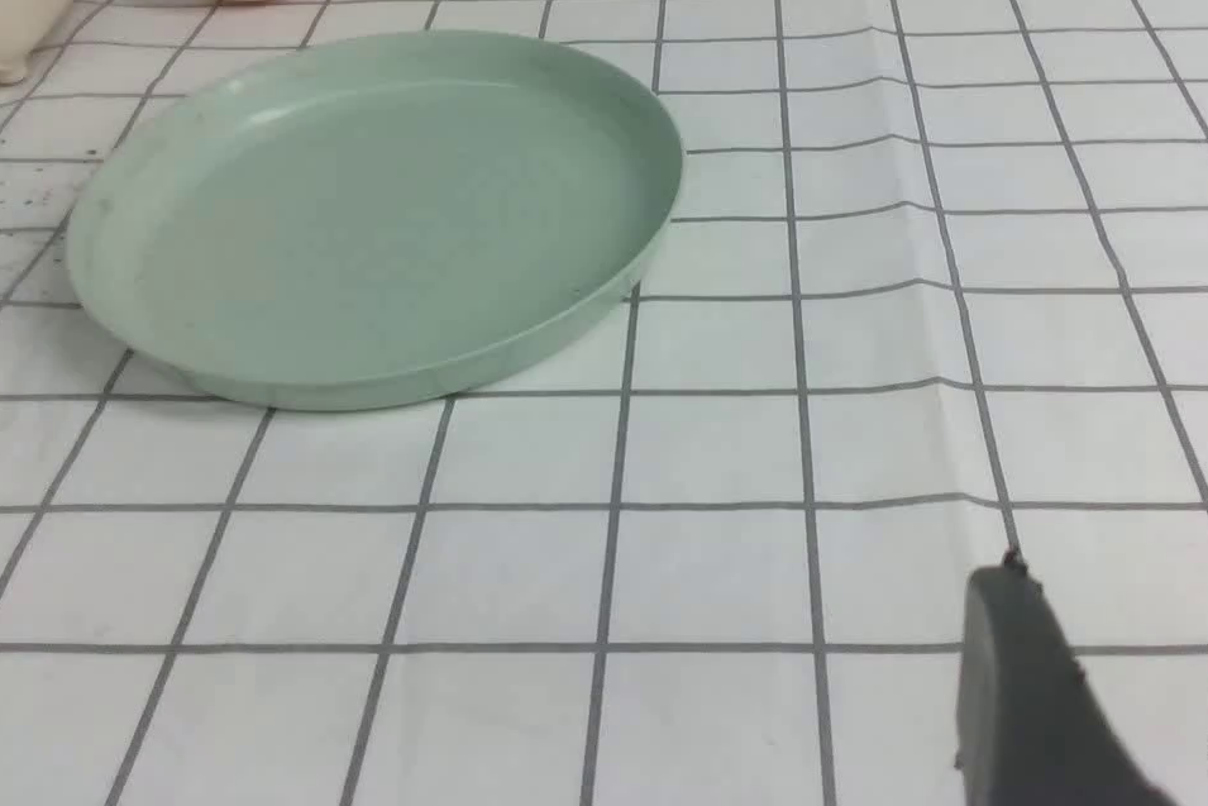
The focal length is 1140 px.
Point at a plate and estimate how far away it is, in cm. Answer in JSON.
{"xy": [364, 228], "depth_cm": 37.1}
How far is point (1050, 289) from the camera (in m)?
0.34
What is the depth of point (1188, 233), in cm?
35.0
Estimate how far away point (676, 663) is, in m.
0.25
